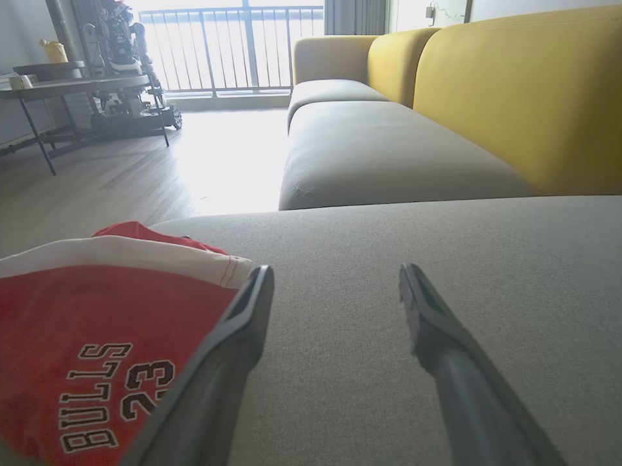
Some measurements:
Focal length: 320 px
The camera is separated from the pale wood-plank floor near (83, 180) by 5 ft.
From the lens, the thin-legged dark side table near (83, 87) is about 6 ft away.
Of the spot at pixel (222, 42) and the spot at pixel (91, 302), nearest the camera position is the spot at pixel (91, 302).
